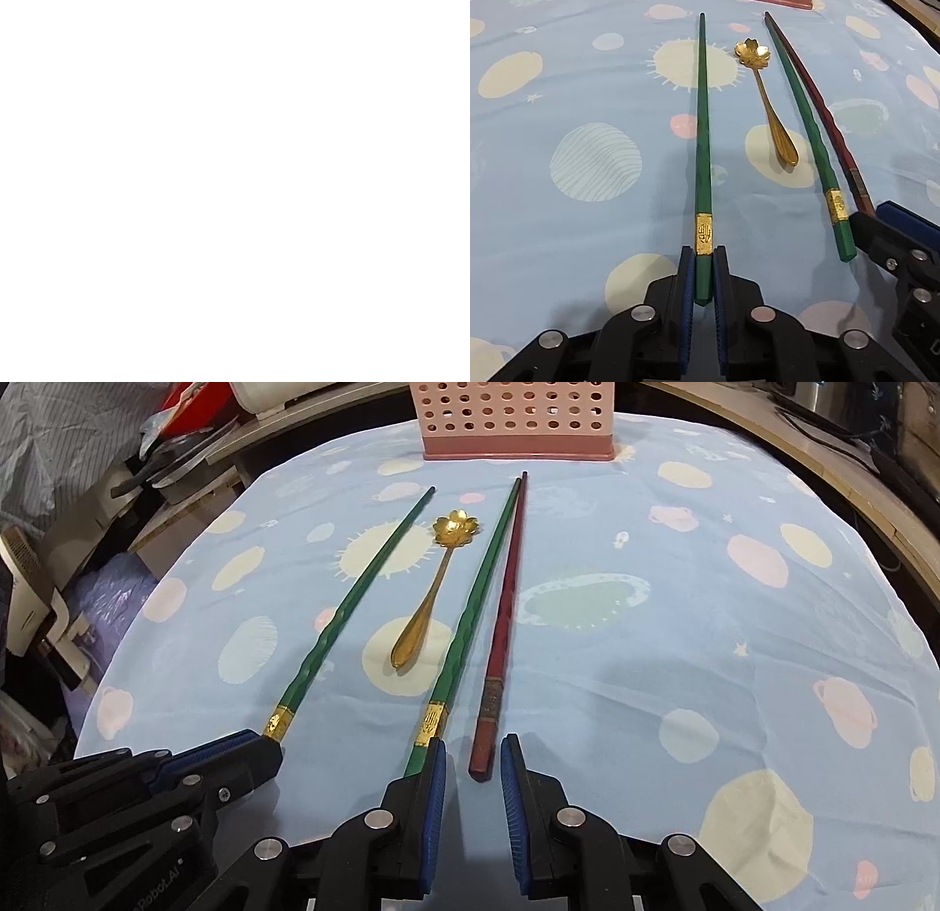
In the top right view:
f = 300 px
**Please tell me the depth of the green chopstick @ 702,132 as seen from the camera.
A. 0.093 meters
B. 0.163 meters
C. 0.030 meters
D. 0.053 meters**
B. 0.163 meters

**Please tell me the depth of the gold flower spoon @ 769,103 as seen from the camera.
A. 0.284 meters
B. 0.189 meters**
B. 0.189 meters

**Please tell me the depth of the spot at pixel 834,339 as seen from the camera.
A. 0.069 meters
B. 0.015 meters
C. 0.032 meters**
A. 0.069 meters

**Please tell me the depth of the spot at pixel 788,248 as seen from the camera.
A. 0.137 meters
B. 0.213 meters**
A. 0.137 meters

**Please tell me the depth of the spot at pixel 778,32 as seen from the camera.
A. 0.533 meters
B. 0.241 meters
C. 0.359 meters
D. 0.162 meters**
B. 0.241 meters

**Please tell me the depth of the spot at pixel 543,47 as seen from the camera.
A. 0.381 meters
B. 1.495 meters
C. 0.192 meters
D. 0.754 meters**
C. 0.192 meters

